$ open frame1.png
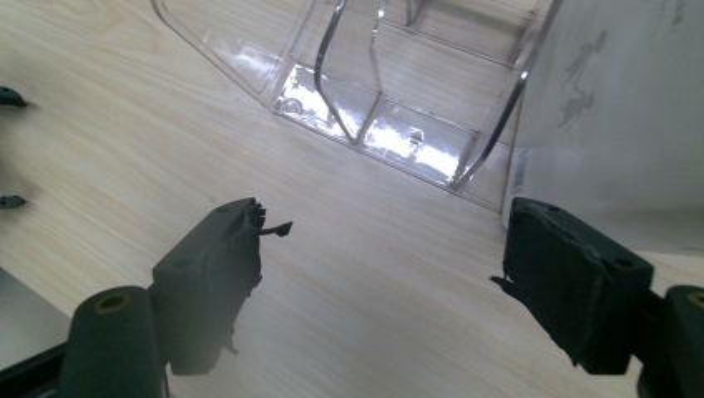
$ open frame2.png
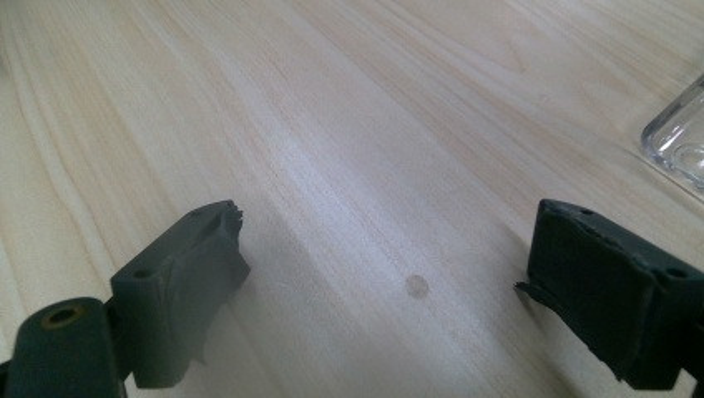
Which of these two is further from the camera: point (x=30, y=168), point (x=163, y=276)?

point (x=30, y=168)

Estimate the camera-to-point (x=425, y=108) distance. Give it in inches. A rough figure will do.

5

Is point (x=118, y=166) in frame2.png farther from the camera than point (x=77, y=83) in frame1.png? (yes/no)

No

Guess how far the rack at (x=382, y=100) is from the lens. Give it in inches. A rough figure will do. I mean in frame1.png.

11

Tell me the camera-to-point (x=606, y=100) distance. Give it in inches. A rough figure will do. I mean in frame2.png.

5

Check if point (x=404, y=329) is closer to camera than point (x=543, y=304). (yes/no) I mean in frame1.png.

No

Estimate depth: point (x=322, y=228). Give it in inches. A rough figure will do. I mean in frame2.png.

4

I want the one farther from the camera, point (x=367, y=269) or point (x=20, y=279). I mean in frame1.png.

point (x=20, y=279)

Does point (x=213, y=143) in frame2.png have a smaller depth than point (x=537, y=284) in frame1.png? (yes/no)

No

